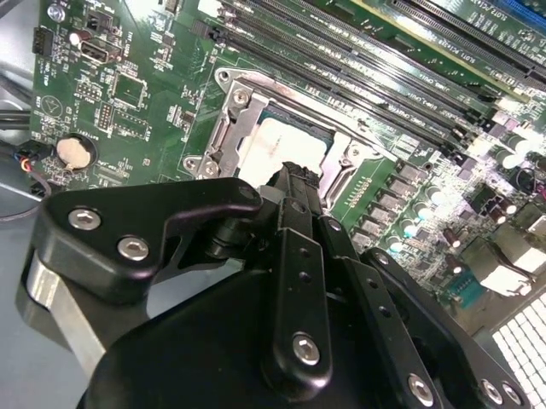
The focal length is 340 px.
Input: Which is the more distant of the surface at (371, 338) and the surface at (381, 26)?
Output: the surface at (381, 26)
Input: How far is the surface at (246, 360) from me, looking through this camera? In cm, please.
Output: 6.3 centimeters
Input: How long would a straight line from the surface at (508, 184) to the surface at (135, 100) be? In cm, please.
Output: 22.1 centimeters
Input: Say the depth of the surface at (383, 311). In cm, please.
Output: 8.5 centimeters
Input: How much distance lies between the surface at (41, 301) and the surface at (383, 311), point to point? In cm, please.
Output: 7.9 centimeters
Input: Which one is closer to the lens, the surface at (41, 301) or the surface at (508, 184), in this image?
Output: the surface at (41, 301)
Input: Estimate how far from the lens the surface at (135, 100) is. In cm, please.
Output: 18.8 centimeters
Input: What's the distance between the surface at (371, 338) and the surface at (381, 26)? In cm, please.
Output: 14.5 centimeters
